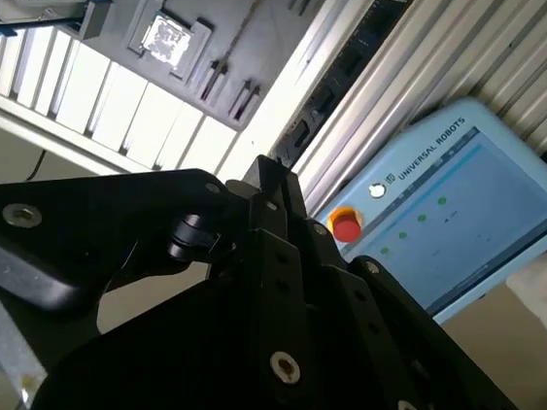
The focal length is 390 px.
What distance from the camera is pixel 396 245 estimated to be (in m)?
0.439

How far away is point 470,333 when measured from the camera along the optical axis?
170.6cm

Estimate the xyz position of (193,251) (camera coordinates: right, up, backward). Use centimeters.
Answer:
(-2.2, -1.3, -10.5)

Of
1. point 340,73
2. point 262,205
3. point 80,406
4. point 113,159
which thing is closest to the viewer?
point 80,406

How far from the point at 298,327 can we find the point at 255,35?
325mm

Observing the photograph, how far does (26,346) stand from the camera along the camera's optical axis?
61 millimetres

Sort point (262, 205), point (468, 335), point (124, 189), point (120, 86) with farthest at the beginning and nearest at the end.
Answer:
point (468, 335) > point (120, 86) > point (262, 205) > point (124, 189)

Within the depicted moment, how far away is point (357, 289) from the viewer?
9.3cm

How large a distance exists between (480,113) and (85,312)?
1.252ft

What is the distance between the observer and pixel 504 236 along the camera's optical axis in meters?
0.433

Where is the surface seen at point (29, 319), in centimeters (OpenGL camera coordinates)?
(-4.2, -2.0, -6.4)

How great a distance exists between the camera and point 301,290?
0.084m

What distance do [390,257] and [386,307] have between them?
0.360m

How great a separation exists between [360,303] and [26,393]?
0.215ft

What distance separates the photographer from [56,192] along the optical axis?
79mm

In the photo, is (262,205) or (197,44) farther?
(197,44)

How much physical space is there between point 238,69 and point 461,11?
8.17 inches

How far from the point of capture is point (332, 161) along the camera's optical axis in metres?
0.417

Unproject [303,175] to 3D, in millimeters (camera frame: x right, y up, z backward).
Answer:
(33, 33, -424)

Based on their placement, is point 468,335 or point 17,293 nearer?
point 17,293

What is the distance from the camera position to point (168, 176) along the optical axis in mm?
105

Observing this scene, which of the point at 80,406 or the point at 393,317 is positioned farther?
the point at 393,317

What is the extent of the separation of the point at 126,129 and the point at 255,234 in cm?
34.4
